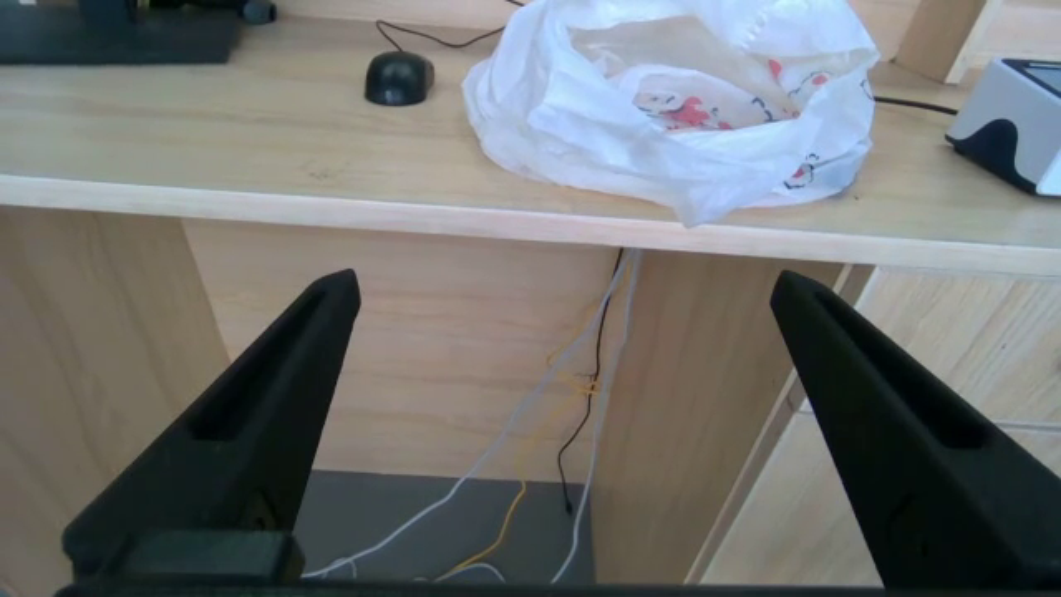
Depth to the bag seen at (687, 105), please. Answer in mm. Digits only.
462
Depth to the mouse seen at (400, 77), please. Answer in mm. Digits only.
438
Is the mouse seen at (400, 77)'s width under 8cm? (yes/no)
Yes
